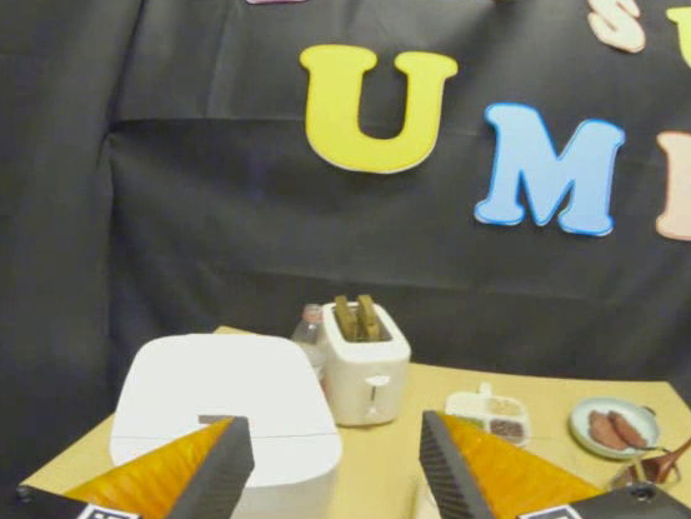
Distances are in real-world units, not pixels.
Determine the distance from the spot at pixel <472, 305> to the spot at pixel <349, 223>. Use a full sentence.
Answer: Between the spot at pixel <472, 305> and the spot at pixel <349, 223>, the distance is 0.374 metres.
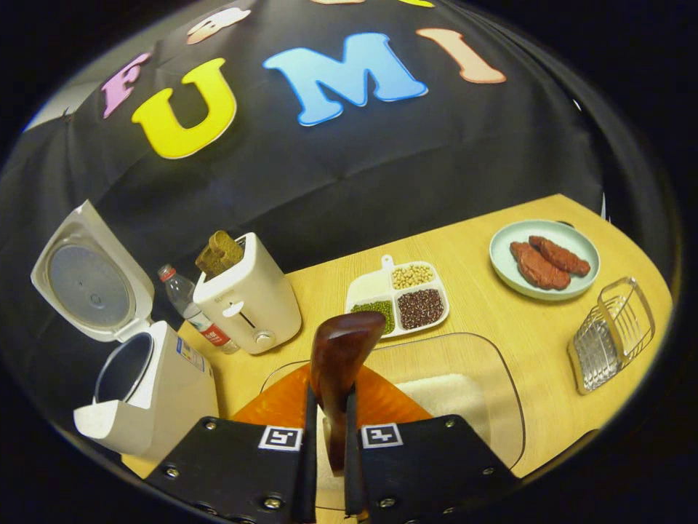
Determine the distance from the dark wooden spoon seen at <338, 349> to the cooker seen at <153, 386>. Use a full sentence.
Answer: Between the dark wooden spoon seen at <338, 349> and the cooker seen at <153, 386>, the distance is 0.256 metres.
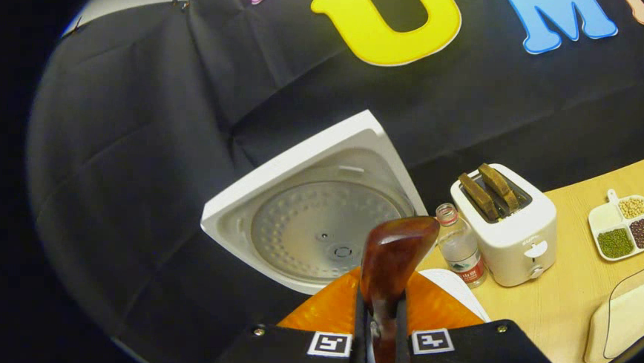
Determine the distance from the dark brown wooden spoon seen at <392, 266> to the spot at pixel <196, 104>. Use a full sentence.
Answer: Between the dark brown wooden spoon seen at <392, 266> and the spot at pixel <196, 104>, the distance is 0.809 metres.
